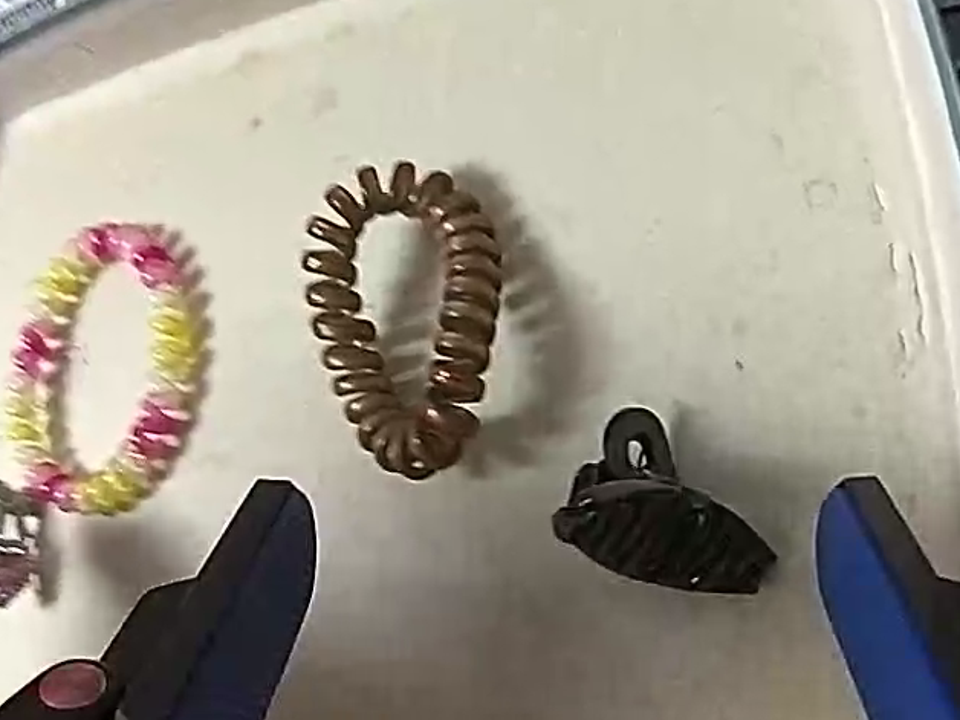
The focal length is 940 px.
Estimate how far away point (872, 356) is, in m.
0.15
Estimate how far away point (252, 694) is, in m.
0.09
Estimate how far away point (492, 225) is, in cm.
18.5
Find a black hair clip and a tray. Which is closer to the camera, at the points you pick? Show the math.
Black hair clip: pixel (633, 515), depth ≈ 14.1 cm
Tray: pixel (650, 19), depth ≈ 18.7 cm
Comparison: 14.1 < 18.7
Closer to the camera: black hair clip
